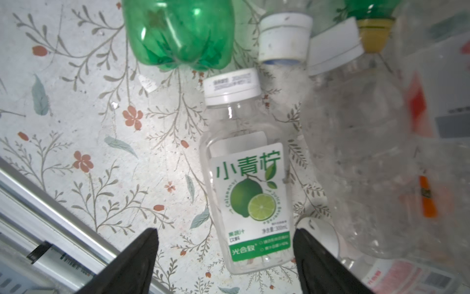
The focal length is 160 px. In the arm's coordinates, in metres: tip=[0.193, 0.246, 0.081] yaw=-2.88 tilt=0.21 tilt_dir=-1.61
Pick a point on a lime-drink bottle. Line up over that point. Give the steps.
Lime-drink bottle: pixel (248, 177)
Where the gripper would land: (222, 205)
Error right in the picture: about 0.018 m
Error up in the picture: about 0.020 m
Picture right, in the arm's axes = (cos(yaw), sin(yaw)) = (cos(-2.88), sin(-2.88)) = (-0.966, -0.259)
Picture up, in the arm's axes = (-sin(yaw), cos(yaw)) = (0.259, -0.966)
Move = error right * picture right + error up * picture up = 0.018 * (-0.966, -0.259) + 0.020 * (0.259, -0.966) = (-0.012, -0.024) m
Goal = tip + move = (0.193, 0.246) + (-0.012, -0.024) = (0.181, 0.222) m
Length of the move = sqrt((-0.012)^2 + (-0.024)^2) = 0.027 m
Lined up to begin with (within 0.02 m)? 0.027 >= 0.02, so no
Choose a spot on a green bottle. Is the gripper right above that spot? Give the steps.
Green bottle: pixel (178, 32)
Where the gripper would land: (222, 205)
Error right in the picture: about -0.022 m
Error up in the picture: about 0.100 m
Picture right, in the arm's axes = (cos(yaw), sin(yaw)) = (cos(-2.88), sin(-2.88)) = (-0.966, -0.259)
Picture up, in the arm's axes = (-sin(yaw), cos(yaw)) = (0.259, -0.966)
Move = error right * picture right + error up * picture up = -0.022 * (-0.966, -0.259) + 0.100 * (0.259, -0.966) = (0.047, -0.091) m
Goal = tip + move = (0.193, 0.246) + (0.047, -0.091) = (0.240, 0.155) m
Length of the move = sqrt(0.047^2 + (-0.091)^2) = 0.102 m
Lined up (within 0.02 m)? 0.102 >= 0.02, so no
